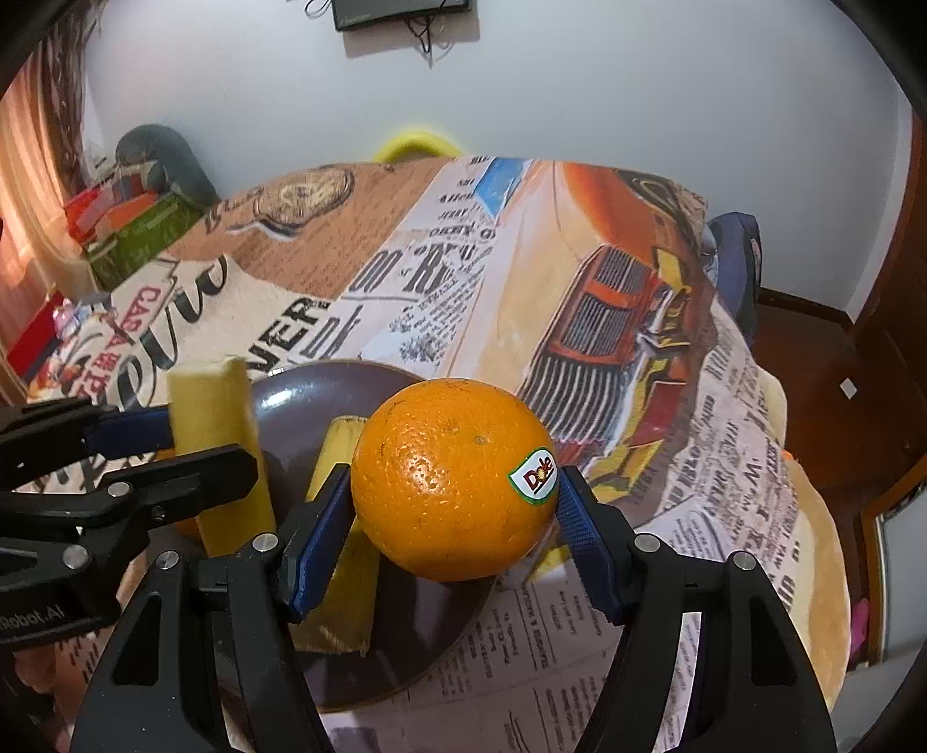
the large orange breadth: 6.1cm
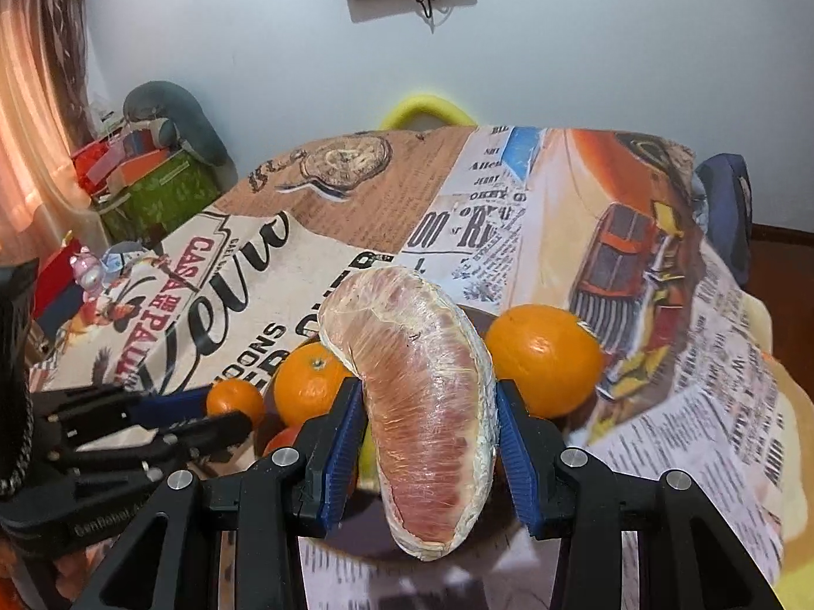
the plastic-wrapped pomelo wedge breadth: 4.2cm
